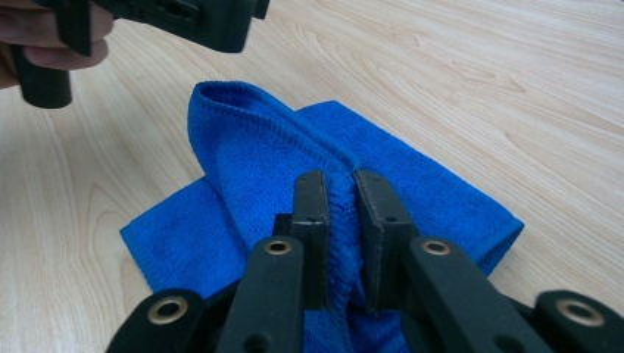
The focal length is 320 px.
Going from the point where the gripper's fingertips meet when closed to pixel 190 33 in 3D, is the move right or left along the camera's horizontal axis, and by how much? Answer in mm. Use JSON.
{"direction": "left", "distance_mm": 59}

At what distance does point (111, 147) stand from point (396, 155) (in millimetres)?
211

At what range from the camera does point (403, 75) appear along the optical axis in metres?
0.26

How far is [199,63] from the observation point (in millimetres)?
309

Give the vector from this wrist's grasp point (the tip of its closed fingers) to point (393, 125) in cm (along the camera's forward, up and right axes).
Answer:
(11.3, 4.2, 4.9)

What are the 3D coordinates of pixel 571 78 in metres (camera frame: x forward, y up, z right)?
(0.238, 0.073, 0.195)

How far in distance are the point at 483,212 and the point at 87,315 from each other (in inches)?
7.87

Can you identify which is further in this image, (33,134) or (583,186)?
(33,134)

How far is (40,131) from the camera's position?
266 millimetres

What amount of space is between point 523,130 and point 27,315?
30.7 centimetres

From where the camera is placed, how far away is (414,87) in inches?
9.87

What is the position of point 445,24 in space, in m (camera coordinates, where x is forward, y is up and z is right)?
(0.310, 0.148, 0.130)

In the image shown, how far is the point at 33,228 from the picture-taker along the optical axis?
0.654 feet

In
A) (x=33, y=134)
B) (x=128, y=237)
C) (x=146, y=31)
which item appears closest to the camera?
(x=128, y=237)

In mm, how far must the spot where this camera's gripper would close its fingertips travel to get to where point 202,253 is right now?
56

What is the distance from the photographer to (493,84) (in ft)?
0.80

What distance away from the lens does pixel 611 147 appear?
0.19 metres

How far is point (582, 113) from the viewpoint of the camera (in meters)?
0.21

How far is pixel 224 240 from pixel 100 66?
0.31 m

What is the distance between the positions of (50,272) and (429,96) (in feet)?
0.88

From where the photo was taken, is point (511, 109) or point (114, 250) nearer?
point (114, 250)

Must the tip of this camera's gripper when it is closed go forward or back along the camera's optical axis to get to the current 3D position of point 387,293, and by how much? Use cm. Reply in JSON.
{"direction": "back", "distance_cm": 4.2}

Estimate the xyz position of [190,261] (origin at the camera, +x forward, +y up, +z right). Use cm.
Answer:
(12.2, -3.3, -4.6)

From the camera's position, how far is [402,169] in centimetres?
16.7

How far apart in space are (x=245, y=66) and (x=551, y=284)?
0.27 meters

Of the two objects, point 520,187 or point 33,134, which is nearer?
point 520,187

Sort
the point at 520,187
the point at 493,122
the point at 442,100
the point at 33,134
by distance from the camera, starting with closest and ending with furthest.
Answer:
the point at 520,187, the point at 493,122, the point at 442,100, the point at 33,134
